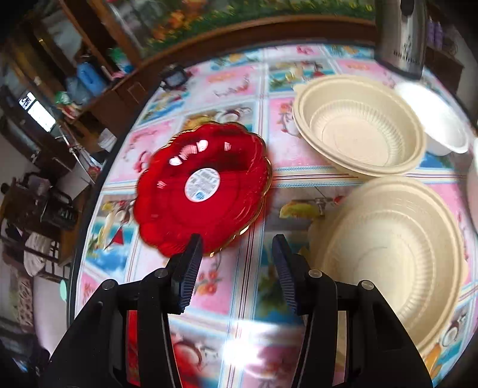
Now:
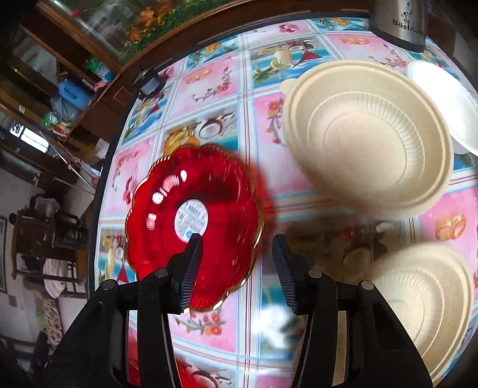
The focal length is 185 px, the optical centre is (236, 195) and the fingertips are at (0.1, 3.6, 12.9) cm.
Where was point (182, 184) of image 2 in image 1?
[199, 153]
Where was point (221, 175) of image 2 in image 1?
[238, 147]
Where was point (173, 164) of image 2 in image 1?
[195, 135]
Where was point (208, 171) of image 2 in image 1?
[227, 143]
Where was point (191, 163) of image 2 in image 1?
[213, 135]
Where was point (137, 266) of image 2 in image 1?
[142, 220]
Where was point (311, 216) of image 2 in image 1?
[309, 184]
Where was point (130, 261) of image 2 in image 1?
[135, 216]
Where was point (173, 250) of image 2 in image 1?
[180, 210]
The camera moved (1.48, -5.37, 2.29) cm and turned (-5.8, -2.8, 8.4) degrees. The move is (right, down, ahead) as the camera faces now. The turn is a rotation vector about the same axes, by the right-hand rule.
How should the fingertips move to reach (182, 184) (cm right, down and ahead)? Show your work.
Same point in image 1: (199, 153)
Lens distortion: small
With the camera's turn undone = (199, 153) rotated by (5.8, 2.8, -8.4) degrees = (200, 139)
Disparity in y = 139 - 184 = -45 px
Pixels from centre = 139 - 195 = -56 px
Depth = (focal length · move down - pixels from centre · move ahead) / disparity = (185 · (-5.37) - (-56) · 2.29) / (-45) = (-993.45 - (-128.24)) / (-45) = -865.21 / (-45) = 19.2 cm
Right of the camera ≈ -5.8 cm
Down from the camera ≈ -1.2 cm
From the fingertips = (right, down, depth) - fingertips = (-5.8, -1.2, 19.2) - (0.1, 3.6, 12.9) = (-5.9, -4.8, 6.3) cm
Between the fingers? no
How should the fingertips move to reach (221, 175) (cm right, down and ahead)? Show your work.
Same point in image 1: (238, 147)
Lens distortion: small
With the camera's turn undone = (238, 147) rotated by (5.8, 2.8, -8.4) degrees = (239, 126)
Disparity in y = 126 - 175 = -49 px
Pixels from centre = 126 - 195 = -69 px
Depth = (focal length · move down - pixels from centre · move ahead) / disparity = (185 · (-5.37) - (-69) · 2.29) / (-49) = (-993.45 - (-158.01)) / (-49) = -835.44 / (-49) = 17.0 cm
Right of the camera = (x - centre x) · depth / focal length = (221 - 236) · 17.0 / 185 = -1.4 cm
Down from the camera = (y - centre y) · depth / focal length = (175 - 195) · 17.0 / 185 = -1.8 cm
From the fingertips = (right, down, depth) - fingertips = (-1.4, -1.8, 17.0) - (0.1, 3.6, 12.9) = (-1.5, -5.4, 4.1) cm
Between the fingers? no
